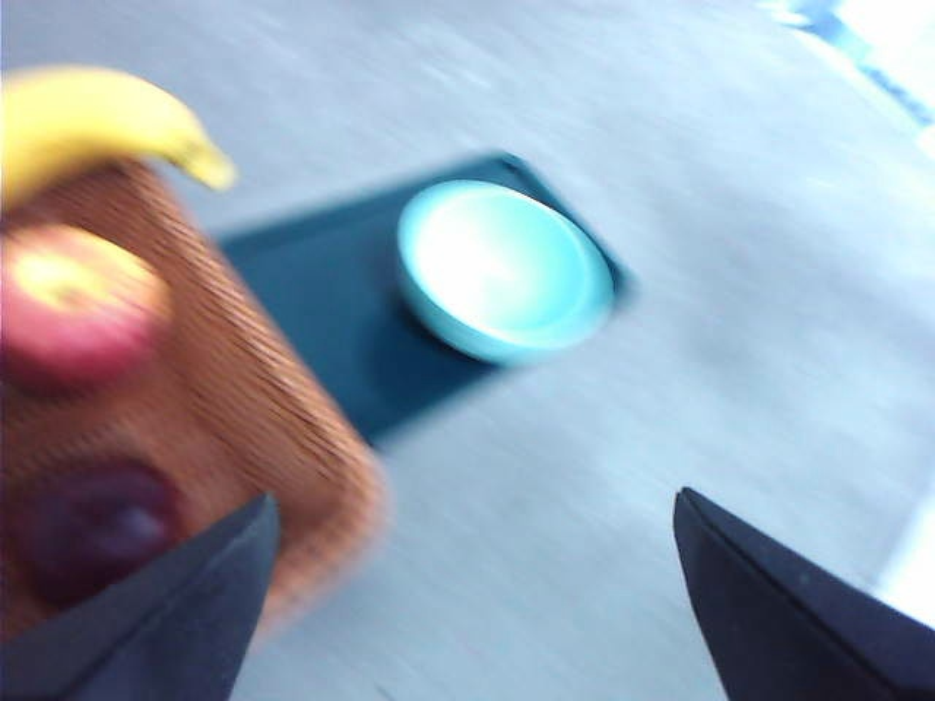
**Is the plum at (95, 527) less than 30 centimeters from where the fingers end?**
Yes

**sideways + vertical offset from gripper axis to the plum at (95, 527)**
Left: 13.7 centimeters / down: 7.1 centimeters

